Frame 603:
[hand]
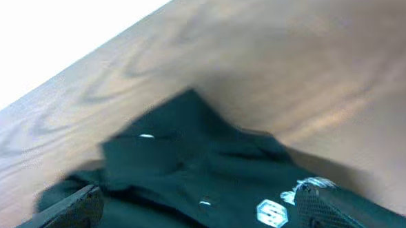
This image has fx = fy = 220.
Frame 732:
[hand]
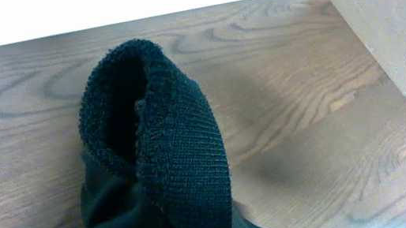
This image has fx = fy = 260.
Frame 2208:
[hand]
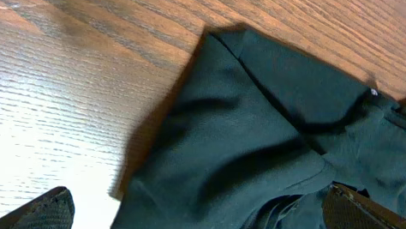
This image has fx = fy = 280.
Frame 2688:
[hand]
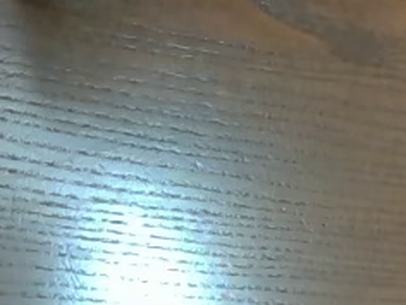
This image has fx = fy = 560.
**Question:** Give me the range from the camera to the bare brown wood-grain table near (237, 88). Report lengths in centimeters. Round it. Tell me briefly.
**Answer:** The depth is 16 centimeters.

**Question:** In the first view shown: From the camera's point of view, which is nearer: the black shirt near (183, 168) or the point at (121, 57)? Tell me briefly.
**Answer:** Going with the black shirt near (183, 168).

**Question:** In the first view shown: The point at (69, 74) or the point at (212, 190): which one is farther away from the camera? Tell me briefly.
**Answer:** The point at (69, 74).

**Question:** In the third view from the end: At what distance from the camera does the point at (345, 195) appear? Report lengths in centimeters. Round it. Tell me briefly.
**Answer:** Depth: 50 centimeters.

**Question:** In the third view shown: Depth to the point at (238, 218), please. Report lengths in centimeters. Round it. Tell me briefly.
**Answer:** 25 centimeters.

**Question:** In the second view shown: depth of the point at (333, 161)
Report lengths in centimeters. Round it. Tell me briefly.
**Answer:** 53 centimeters or so.

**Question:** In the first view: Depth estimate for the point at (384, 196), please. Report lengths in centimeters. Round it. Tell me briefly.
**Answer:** The point at (384, 196) sits about 24 centimeters away.

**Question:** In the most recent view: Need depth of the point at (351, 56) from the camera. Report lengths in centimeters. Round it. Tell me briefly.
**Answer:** Its depth is about 16 centimeters.

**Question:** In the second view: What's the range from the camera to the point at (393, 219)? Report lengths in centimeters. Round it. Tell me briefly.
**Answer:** That's 52 centimeters.

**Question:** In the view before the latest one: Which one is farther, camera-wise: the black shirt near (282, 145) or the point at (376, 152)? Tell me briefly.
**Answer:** My answer is the point at (376, 152).

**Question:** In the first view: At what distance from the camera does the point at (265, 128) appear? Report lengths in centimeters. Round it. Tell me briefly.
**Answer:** 30 centimeters, roughly.

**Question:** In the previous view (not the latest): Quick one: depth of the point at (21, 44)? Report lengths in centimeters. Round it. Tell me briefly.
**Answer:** The camera is 18 centimeters from the point at (21, 44).

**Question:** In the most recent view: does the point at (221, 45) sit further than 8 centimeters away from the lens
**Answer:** Yes

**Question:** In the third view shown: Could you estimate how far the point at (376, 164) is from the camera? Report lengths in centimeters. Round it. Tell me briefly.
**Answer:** Maybe 32 centimeters.

